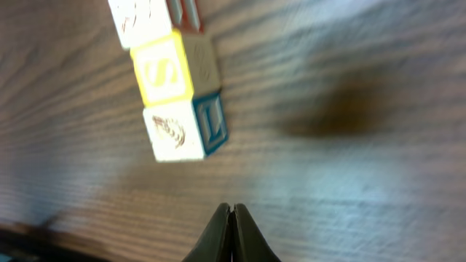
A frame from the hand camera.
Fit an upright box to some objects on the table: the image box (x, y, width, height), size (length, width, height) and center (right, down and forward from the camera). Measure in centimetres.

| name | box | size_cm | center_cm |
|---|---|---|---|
| wooden alphabet block | [131, 30, 90, 77] | [3.0, 2.9, 3.1] | [-2.7, -3.1, 12.3] |
| wooden alphabet block | [143, 93, 85, 69] | [3.1, 2.9, 3.1] | [-2.3, -0.3, 13.0] |

